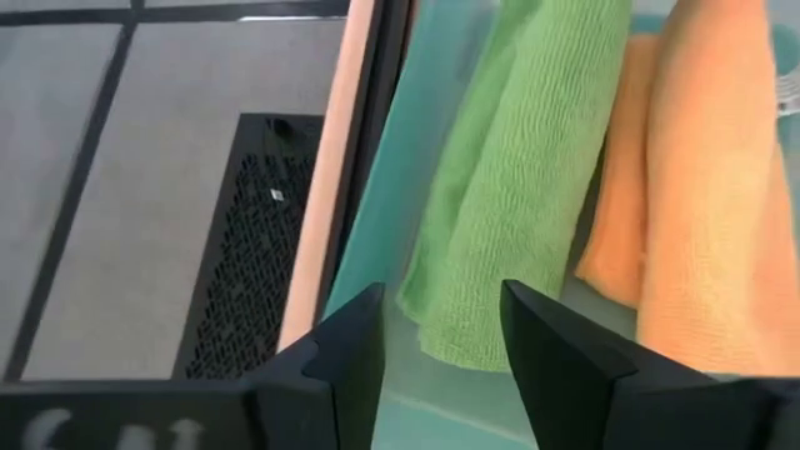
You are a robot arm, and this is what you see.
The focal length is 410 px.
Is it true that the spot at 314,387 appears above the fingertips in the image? No.
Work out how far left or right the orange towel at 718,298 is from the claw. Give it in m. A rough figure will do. Right by 0.09 meters.
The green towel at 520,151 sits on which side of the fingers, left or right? Right.
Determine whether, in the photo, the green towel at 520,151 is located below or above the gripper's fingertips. Above.
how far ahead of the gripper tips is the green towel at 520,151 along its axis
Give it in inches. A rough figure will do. 3 inches.
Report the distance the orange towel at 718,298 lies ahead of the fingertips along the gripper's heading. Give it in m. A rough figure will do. 0.02 meters.
